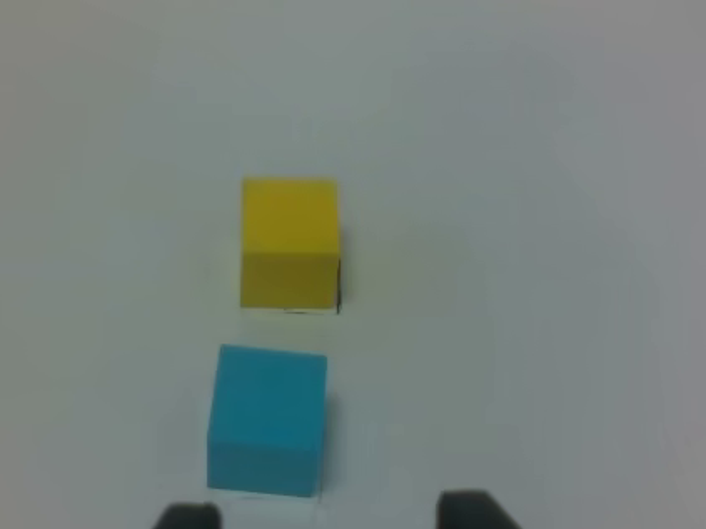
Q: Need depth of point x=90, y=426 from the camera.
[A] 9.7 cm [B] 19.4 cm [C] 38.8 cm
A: [C]
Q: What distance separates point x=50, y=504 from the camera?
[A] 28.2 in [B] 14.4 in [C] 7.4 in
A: [B]
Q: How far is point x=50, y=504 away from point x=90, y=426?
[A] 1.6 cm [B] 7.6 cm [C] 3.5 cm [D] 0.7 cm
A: [C]
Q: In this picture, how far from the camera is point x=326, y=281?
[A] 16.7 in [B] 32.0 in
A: [A]
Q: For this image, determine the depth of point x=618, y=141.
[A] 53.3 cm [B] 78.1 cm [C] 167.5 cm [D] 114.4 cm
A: [A]
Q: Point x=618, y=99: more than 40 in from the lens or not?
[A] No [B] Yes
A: [A]
